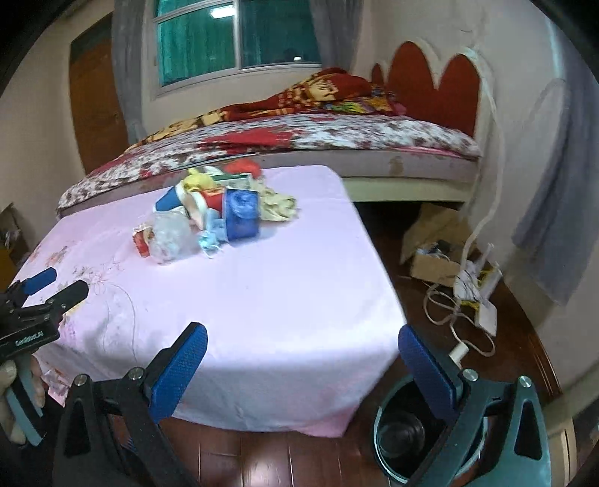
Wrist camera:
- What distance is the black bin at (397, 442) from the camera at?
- about 16.5 inches
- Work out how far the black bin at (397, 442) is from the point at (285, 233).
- about 23.2 inches
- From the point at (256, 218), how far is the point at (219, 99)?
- about 78.1 inches
